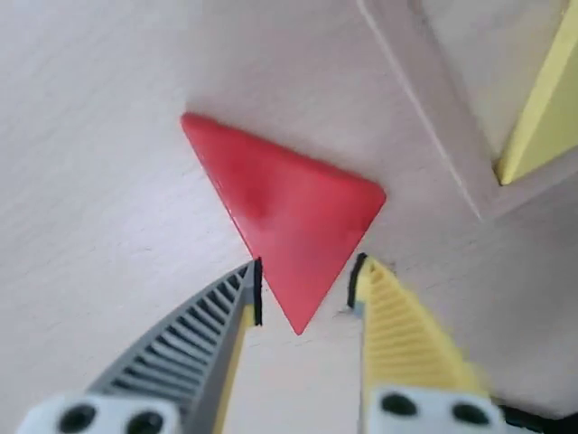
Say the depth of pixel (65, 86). Approximately 0.119 m.
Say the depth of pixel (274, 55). Approximately 0.112 m.
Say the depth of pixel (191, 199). Approximately 0.138 m.
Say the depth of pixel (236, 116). Approximately 0.121 m.
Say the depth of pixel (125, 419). Approximately 0.069 m.
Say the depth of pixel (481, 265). Approximately 0.158 m.
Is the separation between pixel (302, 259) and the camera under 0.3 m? Yep.
